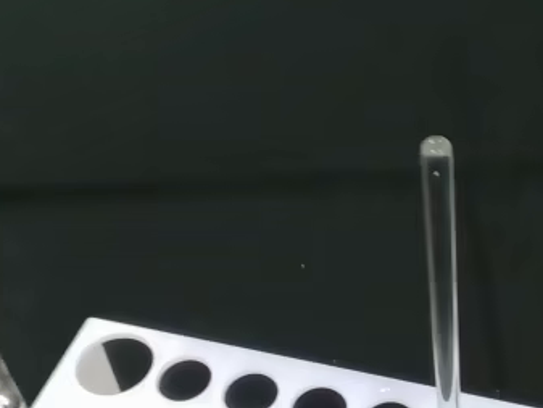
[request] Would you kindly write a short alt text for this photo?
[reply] A clear glass rod or tube beside a white holed rack on a dark surface.
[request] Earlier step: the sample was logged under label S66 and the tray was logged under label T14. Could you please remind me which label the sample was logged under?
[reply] The sample was logged under label S66.
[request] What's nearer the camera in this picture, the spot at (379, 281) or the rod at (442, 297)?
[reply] rod at (442, 297)
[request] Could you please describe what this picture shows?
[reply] A clear, round-ended glass rod or tube stands upright at the right, near a white panel with a row of round holes, against a dark background.
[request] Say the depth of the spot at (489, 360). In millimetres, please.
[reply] 490
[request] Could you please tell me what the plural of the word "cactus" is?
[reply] The plural of "cactus" is "cacti", though "cactuses" is also accepted.
